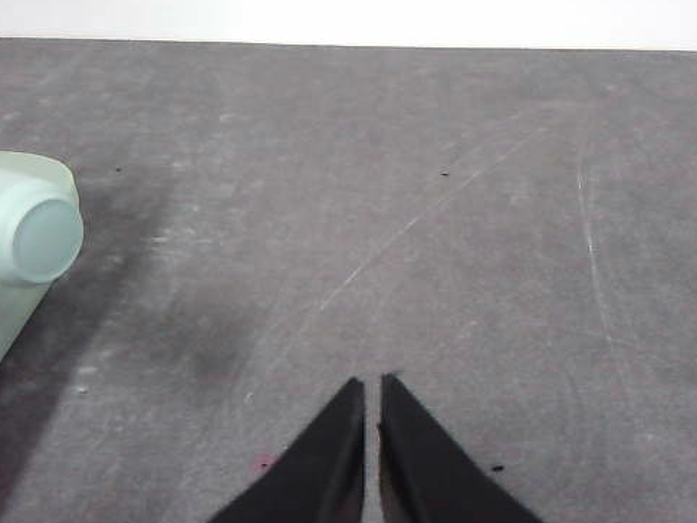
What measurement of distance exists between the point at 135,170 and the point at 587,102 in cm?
37.7

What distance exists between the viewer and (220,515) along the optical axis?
0.08m

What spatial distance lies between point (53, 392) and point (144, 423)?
0.147 feet

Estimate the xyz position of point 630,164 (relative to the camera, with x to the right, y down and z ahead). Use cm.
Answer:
(20.3, -7.0, 46.1)

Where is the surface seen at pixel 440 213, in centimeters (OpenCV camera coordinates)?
(5.8, -3.0, 40.4)

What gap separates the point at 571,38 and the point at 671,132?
0.649ft

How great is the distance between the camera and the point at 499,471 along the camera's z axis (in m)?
0.25

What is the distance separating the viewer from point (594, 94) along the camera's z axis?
22.56 inches

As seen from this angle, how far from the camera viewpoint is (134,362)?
0.30m

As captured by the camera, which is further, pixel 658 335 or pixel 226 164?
pixel 226 164

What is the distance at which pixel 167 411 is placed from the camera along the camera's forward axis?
0.27 metres

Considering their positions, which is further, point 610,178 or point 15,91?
point 15,91

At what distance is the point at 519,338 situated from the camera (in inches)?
12.23

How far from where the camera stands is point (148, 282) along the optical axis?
0.34 m

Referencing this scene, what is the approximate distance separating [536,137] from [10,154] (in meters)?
0.36

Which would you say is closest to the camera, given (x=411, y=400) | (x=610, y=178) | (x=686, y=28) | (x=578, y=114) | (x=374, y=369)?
(x=411, y=400)

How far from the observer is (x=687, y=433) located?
26.5cm

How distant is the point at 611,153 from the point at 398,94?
0.19 meters

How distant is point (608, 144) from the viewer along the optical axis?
0.49 m

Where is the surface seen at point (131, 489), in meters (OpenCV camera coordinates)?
(-0.079, 0.083, 0.244)

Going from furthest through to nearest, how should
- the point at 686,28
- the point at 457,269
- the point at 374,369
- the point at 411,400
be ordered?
the point at 686,28, the point at 457,269, the point at 374,369, the point at 411,400

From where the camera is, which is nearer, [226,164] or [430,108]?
[226,164]

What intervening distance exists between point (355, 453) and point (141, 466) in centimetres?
17.8
